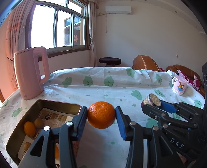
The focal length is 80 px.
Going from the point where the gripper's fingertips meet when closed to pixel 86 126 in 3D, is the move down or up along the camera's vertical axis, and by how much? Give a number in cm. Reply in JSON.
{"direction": "down", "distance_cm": 5.7}

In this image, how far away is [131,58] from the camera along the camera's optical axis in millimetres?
2189

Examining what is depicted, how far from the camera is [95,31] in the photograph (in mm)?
1892

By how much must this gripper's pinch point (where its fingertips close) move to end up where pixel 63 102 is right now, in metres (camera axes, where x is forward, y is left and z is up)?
(0.046, 0.091, 0.000)

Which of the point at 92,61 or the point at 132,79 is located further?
the point at 92,61

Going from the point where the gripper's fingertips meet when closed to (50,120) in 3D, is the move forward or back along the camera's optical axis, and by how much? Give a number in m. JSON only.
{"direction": "forward", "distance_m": 0.042}

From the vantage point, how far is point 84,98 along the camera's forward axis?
26.1 cm

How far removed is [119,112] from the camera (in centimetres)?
10.2

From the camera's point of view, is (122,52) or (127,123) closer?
(127,123)

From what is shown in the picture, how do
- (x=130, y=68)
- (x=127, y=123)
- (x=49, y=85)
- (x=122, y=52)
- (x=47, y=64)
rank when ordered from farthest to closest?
1. (x=122, y=52)
2. (x=130, y=68)
3. (x=49, y=85)
4. (x=47, y=64)
5. (x=127, y=123)

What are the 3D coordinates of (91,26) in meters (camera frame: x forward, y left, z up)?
(1.681, 0.267, 1.698)

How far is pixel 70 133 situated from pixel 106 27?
105.24 inches

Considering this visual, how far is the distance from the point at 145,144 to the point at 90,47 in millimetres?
2371

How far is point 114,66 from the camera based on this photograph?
206.1 centimetres

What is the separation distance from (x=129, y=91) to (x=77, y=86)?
8.56 inches

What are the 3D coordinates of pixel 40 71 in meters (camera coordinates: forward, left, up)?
(0.876, 0.867, 0.247)

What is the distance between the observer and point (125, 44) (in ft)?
6.661

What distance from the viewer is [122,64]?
92.56 inches

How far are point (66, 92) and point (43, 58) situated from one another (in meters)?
0.176

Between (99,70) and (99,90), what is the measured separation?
0.104 metres

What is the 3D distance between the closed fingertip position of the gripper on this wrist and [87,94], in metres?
0.157

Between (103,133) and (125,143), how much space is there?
0.054m

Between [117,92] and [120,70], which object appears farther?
[120,70]

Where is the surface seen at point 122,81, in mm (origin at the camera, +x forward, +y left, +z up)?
(344, -95, 29)

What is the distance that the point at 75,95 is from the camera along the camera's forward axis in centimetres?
27.5

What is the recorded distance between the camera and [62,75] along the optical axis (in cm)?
34.6

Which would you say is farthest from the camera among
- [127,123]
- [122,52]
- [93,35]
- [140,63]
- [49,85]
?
[122,52]
